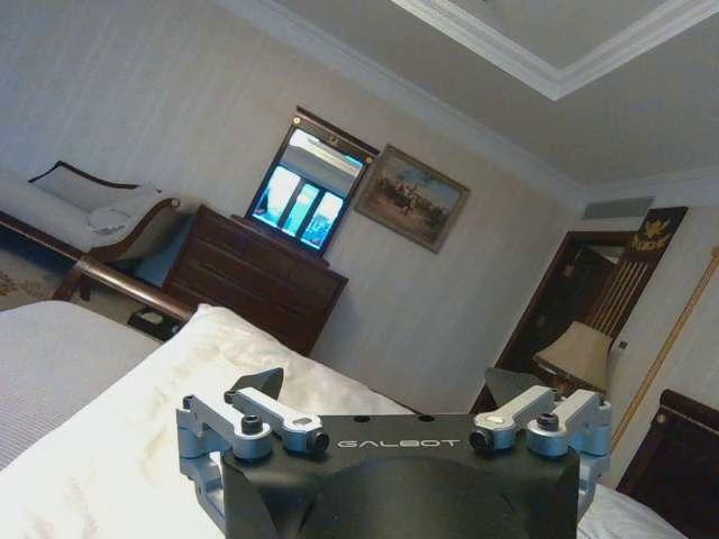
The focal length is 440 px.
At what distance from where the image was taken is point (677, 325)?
7.706 ft

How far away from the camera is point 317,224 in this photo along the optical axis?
3.589 meters

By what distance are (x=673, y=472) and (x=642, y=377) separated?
0.554 metres

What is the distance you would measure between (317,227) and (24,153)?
2.274 metres

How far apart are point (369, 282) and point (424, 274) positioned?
1.551 feet

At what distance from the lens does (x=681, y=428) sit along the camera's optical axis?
2012 mm

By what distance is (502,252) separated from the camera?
381.6cm

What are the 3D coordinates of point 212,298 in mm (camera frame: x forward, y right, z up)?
(3116, -1047, -160)

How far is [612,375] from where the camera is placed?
2587mm

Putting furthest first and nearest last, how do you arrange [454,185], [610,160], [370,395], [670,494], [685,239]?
[454,185]
[610,160]
[685,239]
[670,494]
[370,395]

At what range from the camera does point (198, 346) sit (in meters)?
1.279

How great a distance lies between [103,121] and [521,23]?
3.013m

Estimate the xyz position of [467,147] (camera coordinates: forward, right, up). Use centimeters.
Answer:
(369.4, 88.6, 106.8)

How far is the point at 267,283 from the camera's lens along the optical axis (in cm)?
313.8

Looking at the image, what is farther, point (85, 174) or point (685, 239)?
point (85, 174)

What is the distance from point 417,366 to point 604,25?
271.5 centimetres

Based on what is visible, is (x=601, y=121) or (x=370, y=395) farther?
(x=601, y=121)

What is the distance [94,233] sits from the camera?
281.9cm

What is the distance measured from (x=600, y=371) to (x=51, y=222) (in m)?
3.405

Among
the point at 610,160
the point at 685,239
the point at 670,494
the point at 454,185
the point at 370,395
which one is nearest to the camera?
the point at 370,395

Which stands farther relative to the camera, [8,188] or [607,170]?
[607,170]

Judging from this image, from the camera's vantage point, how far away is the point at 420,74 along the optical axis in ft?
10.870

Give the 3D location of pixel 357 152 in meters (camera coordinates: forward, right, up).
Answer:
(3.551, -0.031, 0.989)
